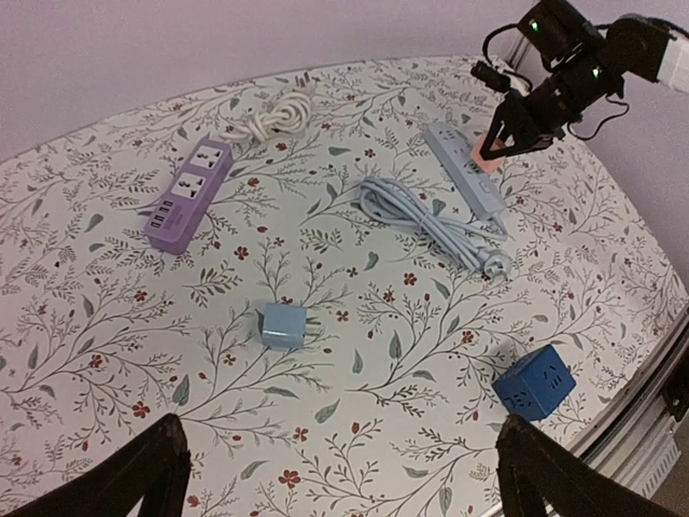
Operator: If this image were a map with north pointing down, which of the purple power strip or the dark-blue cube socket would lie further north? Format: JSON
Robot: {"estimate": "the dark-blue cube socket"}
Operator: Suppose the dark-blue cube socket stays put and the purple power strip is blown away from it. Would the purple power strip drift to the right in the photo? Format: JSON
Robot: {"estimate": "no"}
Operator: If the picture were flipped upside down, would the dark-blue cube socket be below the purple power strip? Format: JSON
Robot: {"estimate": "no"}
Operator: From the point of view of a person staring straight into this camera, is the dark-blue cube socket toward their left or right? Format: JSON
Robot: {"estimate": "left"}
